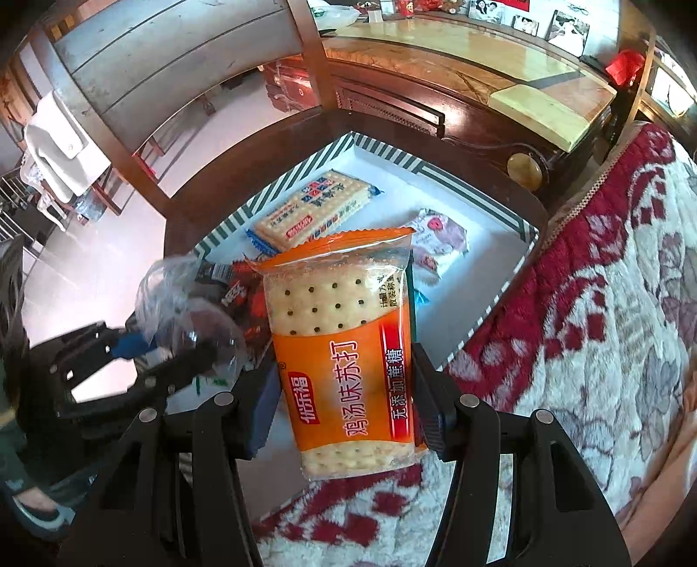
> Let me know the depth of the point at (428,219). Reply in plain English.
I'd say 21 centimeters.
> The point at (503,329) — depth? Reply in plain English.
20 centimeters or so.
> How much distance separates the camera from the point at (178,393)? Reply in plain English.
About 19 centimeters.
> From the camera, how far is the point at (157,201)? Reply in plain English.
About 31 centimeters from the camera.
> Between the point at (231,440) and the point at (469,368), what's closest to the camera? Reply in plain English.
The point at (231,440) is closest.
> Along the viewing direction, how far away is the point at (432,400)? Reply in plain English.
It's about 8 centimeters away.
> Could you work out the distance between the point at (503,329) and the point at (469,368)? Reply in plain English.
My estimate is 5 centimeters.
